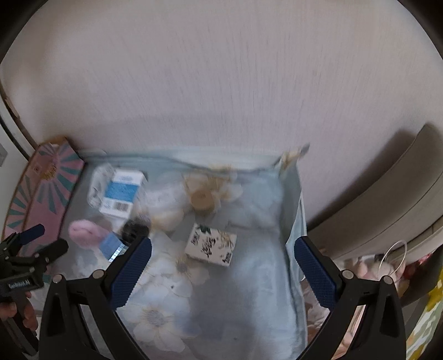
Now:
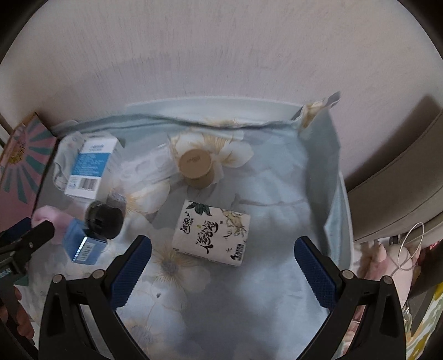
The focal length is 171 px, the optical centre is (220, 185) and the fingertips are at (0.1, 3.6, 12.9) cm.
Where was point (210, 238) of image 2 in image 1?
[210, 248]
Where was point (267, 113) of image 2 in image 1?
[255, 161]
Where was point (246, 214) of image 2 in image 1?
[234, 234]
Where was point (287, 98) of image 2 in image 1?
[270, 148]
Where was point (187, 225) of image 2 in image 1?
[196, 239]
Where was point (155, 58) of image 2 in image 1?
[173, 117]
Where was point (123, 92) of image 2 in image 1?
[148, 137]
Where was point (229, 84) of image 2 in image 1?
[227, 140]
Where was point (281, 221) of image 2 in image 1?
[259, 240]
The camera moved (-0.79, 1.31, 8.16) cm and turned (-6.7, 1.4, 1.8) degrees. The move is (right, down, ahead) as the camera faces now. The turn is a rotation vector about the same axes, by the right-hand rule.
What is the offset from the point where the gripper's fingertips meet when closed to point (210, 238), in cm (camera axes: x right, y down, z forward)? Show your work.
In image 1: (210, 248)
Lens distortion: too large to triangulate
Depth ≈ 13.7 cm
Right of the camera ≈ -0.8 cm
Down from the camera ≈ 4.4 cm
Offset = (right, down, depth) - fingertips = (-0.8, 4.4, 13.7) - (0.1, 3.6, 12.9) = (-0.9, 0.8, 0.8) cm
Between the fingers? maybe
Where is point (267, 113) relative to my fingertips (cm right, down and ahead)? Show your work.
In image 1: (255, 161)
Lens distortion: too large to triangulate
Depth ≈ 19.5 cm
Right of the camera ≈ 6.0 cm
Down from the camera ≈ -9.1 cm
Offset = (right, down, depth) - fingertips = (6.0, -9.1, 19.5) - (0.1, 3.6, 12.9) = (5.9, -12.7, 6.6) cm
Between the fingers? no
